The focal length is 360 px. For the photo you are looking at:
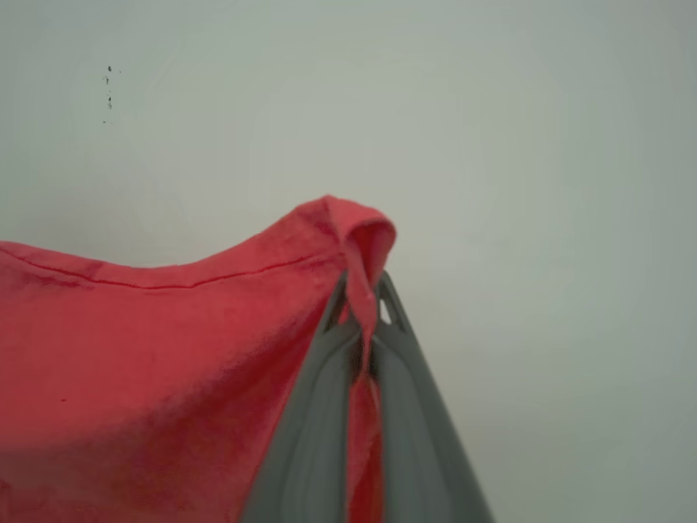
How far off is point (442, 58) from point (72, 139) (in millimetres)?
360

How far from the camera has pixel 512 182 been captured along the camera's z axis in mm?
330

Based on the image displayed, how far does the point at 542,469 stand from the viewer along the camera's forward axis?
380 mm

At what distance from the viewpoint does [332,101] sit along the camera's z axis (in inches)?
13.62

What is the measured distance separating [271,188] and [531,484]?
1.402 feet

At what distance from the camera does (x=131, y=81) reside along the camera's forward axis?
307mm

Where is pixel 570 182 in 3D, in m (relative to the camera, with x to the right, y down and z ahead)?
(0.206, -0.074, 0.318)

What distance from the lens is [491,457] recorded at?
382 mm

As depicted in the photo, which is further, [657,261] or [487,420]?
[487,420]

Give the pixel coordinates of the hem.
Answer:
(188, 279)

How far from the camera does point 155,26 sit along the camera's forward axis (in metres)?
0.32

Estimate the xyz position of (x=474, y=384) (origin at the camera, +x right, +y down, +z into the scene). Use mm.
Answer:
(133, 130, 370)

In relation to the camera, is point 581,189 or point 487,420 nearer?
point 581,189

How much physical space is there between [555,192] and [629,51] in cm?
13.7

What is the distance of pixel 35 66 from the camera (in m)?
0.33

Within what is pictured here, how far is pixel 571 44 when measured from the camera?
303 mm

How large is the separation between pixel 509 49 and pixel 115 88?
14.17 inches

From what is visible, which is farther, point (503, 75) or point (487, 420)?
point (487, 420)
